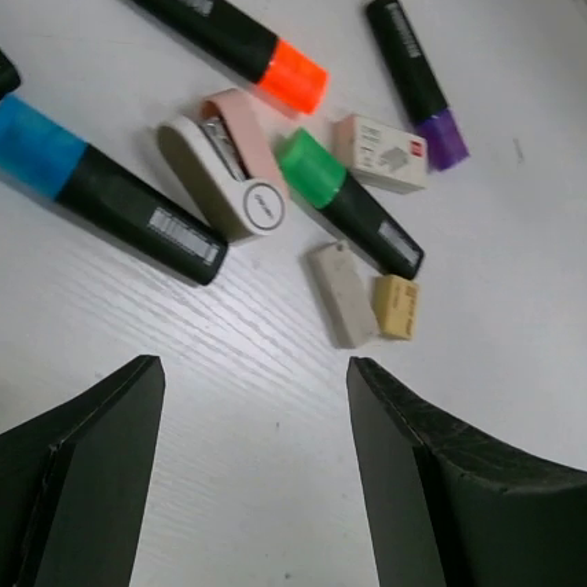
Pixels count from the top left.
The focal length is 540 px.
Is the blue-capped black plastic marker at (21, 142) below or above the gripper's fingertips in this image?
above
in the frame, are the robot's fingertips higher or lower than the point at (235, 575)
higher
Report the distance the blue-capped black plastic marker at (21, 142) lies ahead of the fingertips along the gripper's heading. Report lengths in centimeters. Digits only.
8.7
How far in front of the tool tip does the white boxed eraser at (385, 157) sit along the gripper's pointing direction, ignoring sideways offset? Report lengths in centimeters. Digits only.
16.4
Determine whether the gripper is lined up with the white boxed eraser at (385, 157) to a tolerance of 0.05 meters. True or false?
false
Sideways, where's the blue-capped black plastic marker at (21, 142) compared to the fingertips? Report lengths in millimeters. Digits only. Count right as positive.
-85
